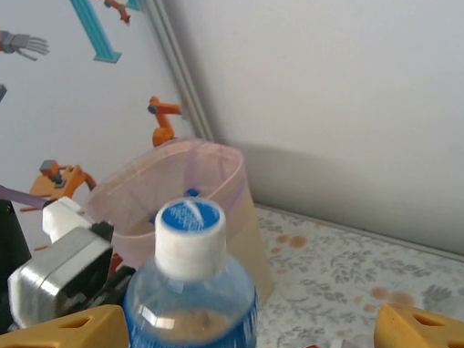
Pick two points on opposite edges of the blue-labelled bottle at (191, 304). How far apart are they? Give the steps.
True span ≈ 6.0 cm
Endpoints: (124, 304), (256, 304)
Span in pixels = 256 - 124 = 132 px
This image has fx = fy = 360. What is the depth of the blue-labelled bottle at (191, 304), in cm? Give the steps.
Distance = focal length × true span / span in pixels = 360 × 6.0 / 132 = 16.4 cm
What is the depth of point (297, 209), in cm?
97.2
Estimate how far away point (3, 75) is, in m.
0.60
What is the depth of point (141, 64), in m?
0.79
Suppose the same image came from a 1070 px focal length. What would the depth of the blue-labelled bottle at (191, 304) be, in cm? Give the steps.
Distance = focal length × true span / span in pixels = 1070 × 6.0 / 132 = 48.6 cm
